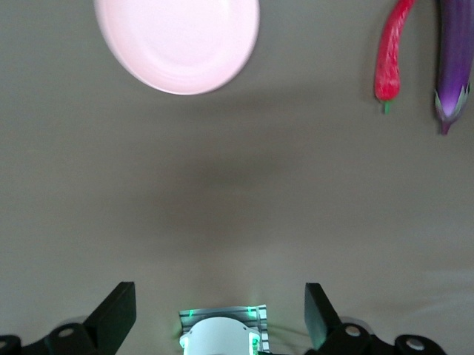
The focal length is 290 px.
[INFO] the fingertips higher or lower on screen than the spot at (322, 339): higher
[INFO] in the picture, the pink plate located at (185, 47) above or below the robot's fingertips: above
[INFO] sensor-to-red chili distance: 407 millimetres
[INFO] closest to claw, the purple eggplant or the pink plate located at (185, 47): the pink plate
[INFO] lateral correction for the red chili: right
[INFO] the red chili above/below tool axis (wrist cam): 194 millimetres up
